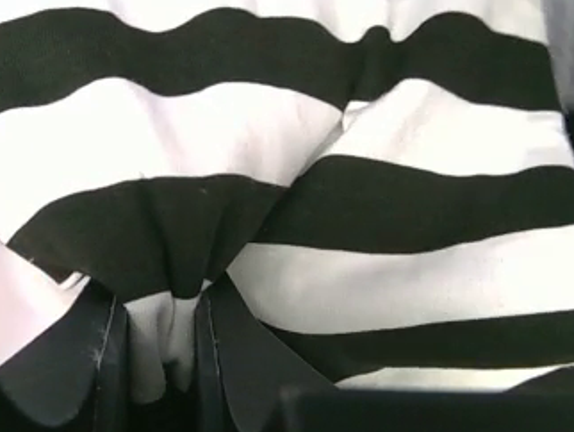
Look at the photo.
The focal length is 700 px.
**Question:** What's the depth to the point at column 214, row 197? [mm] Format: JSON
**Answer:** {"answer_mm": 121}

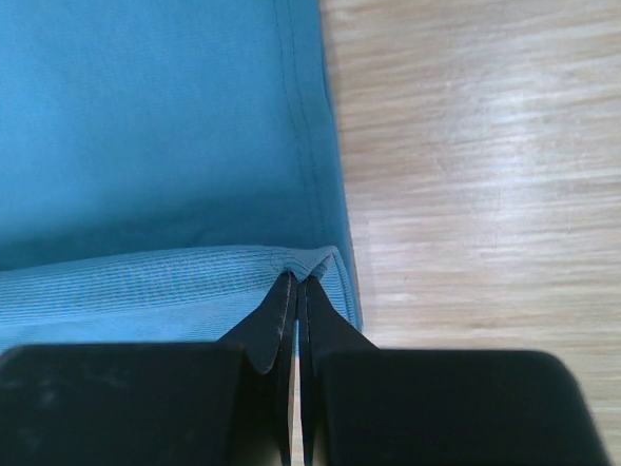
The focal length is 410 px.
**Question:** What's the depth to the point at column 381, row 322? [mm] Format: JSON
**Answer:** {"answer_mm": 215}

